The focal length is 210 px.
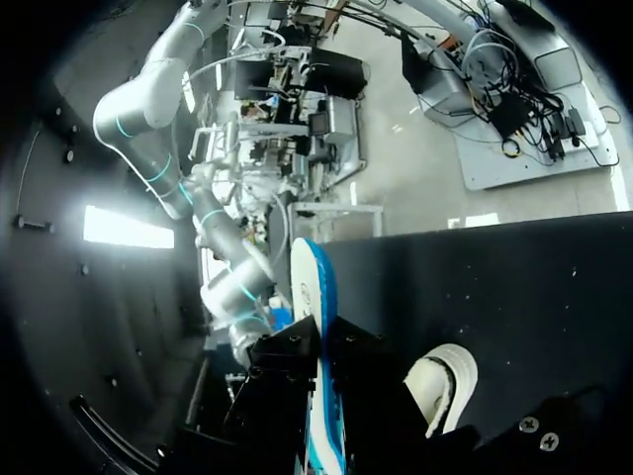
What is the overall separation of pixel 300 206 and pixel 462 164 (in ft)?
3.175

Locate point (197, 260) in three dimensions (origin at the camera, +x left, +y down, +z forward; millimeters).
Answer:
(2868, 390, 4173)

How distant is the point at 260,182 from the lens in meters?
4.220

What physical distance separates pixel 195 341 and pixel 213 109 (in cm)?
578.6

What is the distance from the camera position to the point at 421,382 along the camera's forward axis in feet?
0.623

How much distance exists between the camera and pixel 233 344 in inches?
15.03

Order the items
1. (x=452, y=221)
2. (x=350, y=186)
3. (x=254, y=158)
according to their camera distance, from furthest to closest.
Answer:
1. (x=254, y=158)
2. (x=350, y=186)
3. (x=452, y=221)

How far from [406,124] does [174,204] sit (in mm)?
1373

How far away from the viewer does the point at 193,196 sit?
48.1 cm

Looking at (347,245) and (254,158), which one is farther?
(254,158)

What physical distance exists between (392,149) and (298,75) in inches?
46.62

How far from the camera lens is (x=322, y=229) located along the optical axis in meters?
2.410

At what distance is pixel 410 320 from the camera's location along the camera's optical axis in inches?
10.67

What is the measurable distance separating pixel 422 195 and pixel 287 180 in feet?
9.300

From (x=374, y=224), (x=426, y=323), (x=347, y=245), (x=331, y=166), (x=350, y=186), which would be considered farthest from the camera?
(x=331, y=166)

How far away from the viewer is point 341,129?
5.268 feet

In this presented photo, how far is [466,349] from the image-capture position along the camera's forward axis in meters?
0.173

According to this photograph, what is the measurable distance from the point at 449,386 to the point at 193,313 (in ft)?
17.592

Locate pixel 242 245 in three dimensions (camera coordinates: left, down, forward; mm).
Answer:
(173, 5, 431)

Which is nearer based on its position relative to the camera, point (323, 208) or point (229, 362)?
point (323, 208)

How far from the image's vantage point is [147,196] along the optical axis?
242.6 centimetres

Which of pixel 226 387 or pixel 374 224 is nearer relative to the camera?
pixel 374 224

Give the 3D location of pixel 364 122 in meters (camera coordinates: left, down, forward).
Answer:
(-0.376, -1.089, 1.624)
